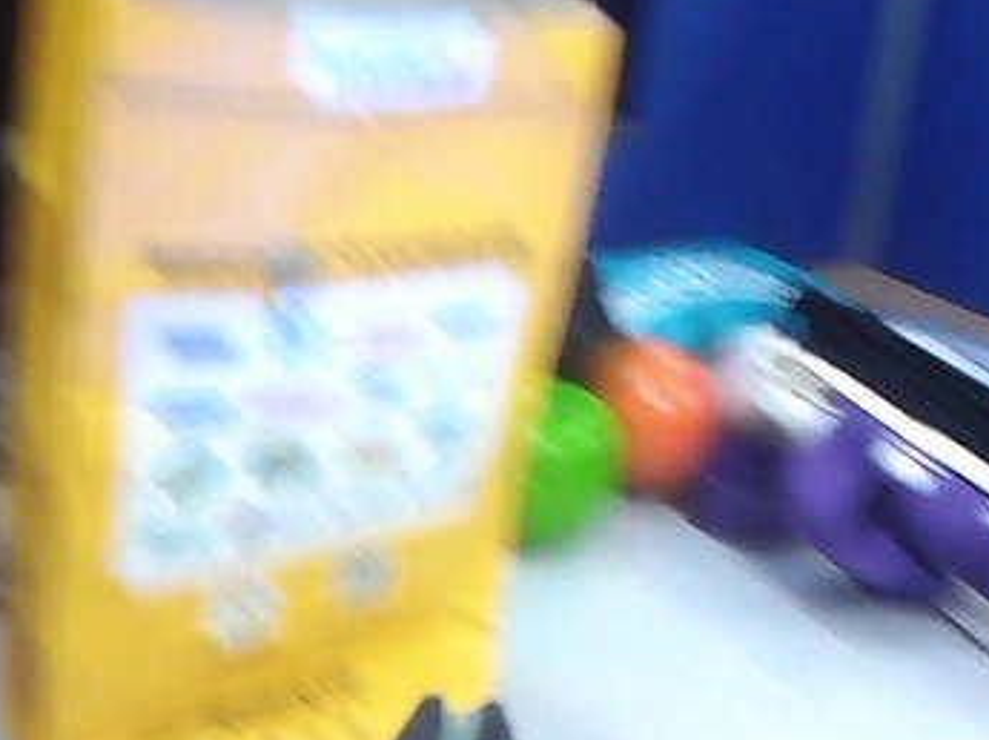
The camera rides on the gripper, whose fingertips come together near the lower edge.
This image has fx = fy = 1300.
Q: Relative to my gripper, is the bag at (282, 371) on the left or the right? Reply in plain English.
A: Left, no doubt.
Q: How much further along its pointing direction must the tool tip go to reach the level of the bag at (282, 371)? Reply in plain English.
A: 0.226 m ahead.
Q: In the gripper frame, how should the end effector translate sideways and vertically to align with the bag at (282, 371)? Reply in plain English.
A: It's 0.077 m left and 0.137 m down.
